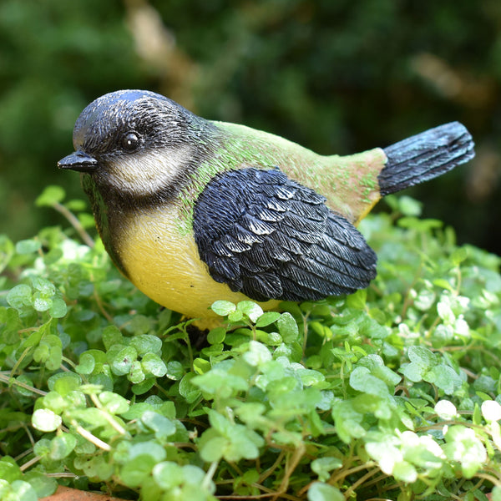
Query: Calculate the distance from point (111, 101) to the bird figurine at (238, 204).
A. 4 cm B. 2 cm C. 3 cm
Result: A
Query: Depth to the bird figurine, please.
A. 22 cm B. 7 cm C. 13 cm
Result: A
Query: Determine the distance from point (154, 110) to point (147, 368).
A. 30 cm B. 7 cm C. 14 cm D. 62 cm
Result: B
Query: Find the distance between point (361, 321) and the camera.
A. 43 cm B. 24 cm C. 13 cm
Result: B
Query: Point (154, 110) is how far from the camera?
A. 22 cm B. 53 cm C. 14 cm D. 34 cm
Result: A
Query: Where along the depth axis is point (111, 101), counting from the camera?
A. 5 cm B. 21 cm C. 46 cm D. 10 cm
Result: B
